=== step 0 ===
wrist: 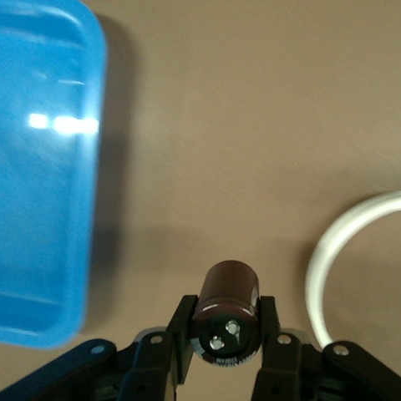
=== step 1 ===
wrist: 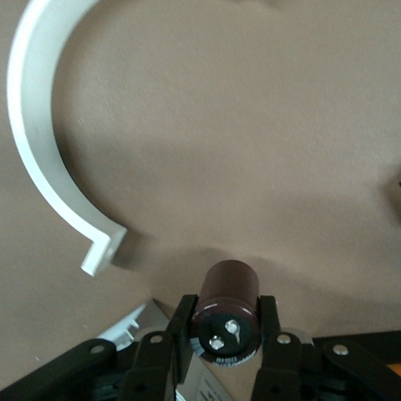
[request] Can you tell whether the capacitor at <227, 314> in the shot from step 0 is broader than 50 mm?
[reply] no
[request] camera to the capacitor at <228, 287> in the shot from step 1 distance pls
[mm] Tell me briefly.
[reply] 139 mm or so.
